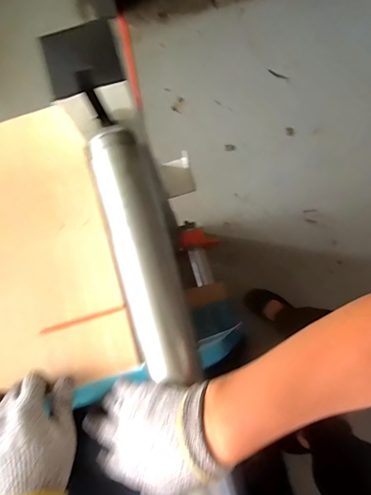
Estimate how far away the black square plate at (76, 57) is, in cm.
35.4
